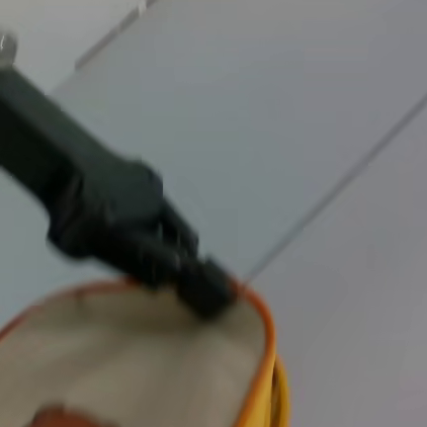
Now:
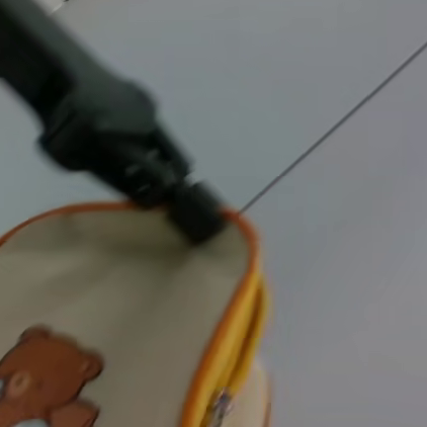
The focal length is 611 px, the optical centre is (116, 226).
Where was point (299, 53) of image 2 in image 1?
[302, 105]
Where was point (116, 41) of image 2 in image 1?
[122, 104]
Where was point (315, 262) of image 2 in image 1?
[336, 315]
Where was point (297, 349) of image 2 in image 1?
[326, 407]
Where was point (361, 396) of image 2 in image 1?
out of view
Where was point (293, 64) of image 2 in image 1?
[298, 116]
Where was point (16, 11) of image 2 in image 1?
[22, 108]
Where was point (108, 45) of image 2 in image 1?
[114, 108]
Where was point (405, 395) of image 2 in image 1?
out of view
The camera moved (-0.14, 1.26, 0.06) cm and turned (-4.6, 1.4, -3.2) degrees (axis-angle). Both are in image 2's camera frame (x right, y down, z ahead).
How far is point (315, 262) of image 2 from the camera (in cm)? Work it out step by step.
In image 1: (336, 315)
Lens distortion: small
Without the rotation = (336, 315) rotated by (4.6, -1.4, 3.2) degrees = (314, 276)
Parallax in y = 276 - 262 = 14 px
Pixels from centre = 276 - 226 = 50 px
Depth = (focal length * move down - pixels from centre * move ahead) / parallax = (611 * 1.26 - 50 * 0.06) / 14 = (769.86 - 3) / 14 = 766.86 / 14 = 54.8 cm
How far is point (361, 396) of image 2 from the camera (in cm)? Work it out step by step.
In image 1: out of view, so can't triangulate
Depth ≈ 49.1 cm
